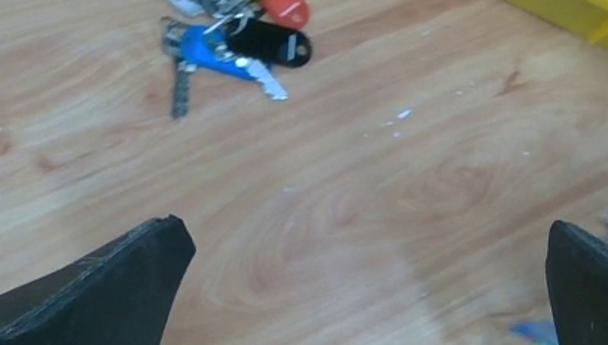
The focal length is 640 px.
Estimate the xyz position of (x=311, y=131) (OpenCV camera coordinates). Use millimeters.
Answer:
(5, -22, 346)

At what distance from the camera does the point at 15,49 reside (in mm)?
324

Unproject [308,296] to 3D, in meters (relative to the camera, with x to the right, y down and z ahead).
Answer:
(0.003, 0.062, 0.326)

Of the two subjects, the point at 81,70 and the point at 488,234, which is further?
the point at 488,234

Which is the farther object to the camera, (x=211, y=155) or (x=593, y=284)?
(x=211, y=155)

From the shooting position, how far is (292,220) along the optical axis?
33.3 cm

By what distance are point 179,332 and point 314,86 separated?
14.4cm

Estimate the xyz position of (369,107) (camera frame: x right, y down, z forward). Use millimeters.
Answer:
(37, -36, 356)

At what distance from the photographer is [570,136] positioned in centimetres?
37.9

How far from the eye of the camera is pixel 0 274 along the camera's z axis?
0.987ft

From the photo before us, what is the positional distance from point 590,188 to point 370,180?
0.140 metres

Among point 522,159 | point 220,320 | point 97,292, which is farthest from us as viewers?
point 522,159

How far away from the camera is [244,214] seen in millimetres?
328

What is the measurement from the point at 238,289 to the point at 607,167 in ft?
0.768

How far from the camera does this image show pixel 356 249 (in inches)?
13.23

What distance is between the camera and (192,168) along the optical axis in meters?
0.329

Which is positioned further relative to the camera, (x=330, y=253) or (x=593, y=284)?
(x=330, y=253)

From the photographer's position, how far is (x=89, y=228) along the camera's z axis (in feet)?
1.025

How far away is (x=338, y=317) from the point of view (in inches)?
12.86

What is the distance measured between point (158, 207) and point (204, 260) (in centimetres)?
3.4

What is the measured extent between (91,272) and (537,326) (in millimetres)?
296

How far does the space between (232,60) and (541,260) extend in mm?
205

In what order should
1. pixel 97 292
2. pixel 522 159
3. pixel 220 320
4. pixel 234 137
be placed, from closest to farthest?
pixel 97 292 → pixel 220 320 → pixel 234 137 → pixel 522 159
